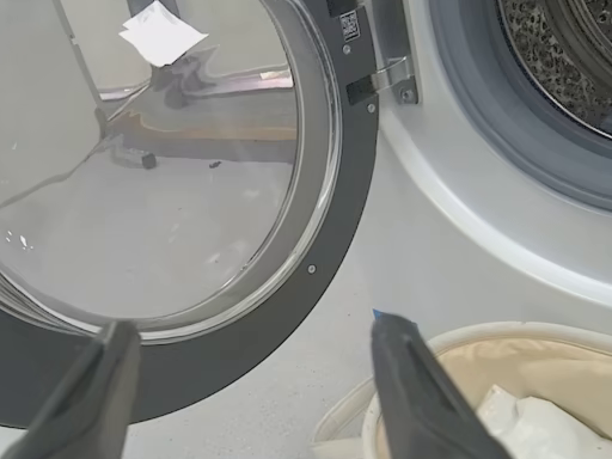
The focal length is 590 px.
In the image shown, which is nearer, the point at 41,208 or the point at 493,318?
the point at 41,208

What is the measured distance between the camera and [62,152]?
406 millimetres

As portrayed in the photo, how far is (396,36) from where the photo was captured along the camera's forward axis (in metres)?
0.533

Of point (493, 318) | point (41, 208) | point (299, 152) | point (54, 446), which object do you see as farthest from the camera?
point (493, 318)

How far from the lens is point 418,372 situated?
91 millimetres

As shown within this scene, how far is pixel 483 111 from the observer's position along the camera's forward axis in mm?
525

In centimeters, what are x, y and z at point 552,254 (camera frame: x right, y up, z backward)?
(22.2, -2.3, -55.2)

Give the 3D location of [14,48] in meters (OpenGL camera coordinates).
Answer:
(-0.191, 0.119, -0.373)

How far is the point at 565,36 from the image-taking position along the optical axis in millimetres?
763

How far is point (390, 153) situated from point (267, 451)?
427 mm

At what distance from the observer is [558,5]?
0.760 meters

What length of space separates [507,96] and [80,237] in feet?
1.215

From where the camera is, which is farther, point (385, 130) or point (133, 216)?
point (385, 130)

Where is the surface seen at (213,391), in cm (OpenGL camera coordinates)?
(-8.5, -14.7, -52.2)

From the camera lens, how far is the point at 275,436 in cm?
78.9

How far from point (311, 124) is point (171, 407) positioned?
27.2 cm

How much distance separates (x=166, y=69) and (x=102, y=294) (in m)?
0.179

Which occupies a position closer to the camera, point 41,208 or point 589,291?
point 41,208

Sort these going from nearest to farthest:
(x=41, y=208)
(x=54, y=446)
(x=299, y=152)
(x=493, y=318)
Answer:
(x=54, y=446) < (x=41, y=208) < (x=299, y=152) < (x=493, y=318)

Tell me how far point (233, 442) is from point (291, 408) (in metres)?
0.095

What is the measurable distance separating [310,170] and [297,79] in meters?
0.077

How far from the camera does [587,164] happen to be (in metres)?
0.502

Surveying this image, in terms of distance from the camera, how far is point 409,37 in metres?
0.534
